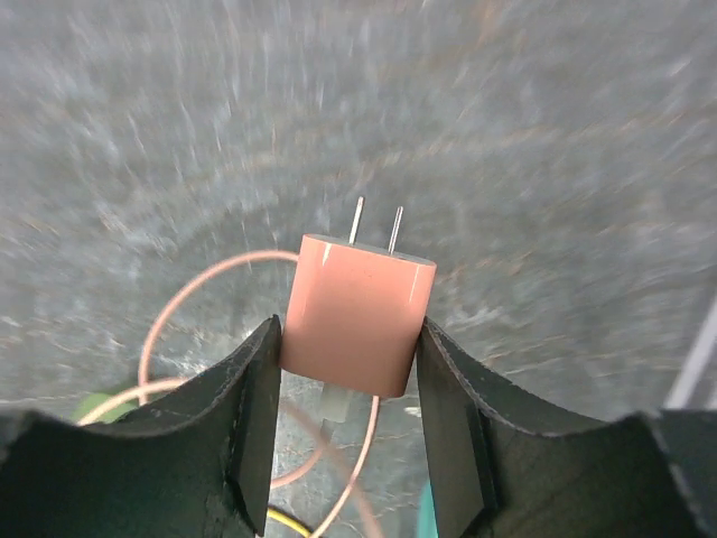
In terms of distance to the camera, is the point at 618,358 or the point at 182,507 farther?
the point at 618,358

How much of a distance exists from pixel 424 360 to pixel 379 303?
0.070ft

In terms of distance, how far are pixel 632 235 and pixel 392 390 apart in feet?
0.545

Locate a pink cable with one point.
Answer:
(168, 314)

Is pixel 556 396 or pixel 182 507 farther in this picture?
pixel 556 396

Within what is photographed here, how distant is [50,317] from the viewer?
235mm

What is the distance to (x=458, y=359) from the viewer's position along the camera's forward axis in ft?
0.352

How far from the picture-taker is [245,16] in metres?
0.244

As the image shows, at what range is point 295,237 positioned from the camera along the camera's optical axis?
23.2 cm

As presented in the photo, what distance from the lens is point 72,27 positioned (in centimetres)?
24.9

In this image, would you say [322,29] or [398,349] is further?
[322,29]

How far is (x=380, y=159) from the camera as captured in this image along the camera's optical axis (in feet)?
0.764

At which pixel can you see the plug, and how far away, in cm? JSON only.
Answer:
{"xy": [359, 308], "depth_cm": 13.3}

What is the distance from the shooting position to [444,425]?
0.102 meters

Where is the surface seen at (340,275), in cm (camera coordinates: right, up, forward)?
(-0.5, -0.2, 13.2)

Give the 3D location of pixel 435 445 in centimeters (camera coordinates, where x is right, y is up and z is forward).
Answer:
(2.0, -4.5, 11.3)

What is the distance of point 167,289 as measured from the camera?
23.3 centimetres

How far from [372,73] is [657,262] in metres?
0.178

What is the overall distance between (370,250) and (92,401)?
0.181 m
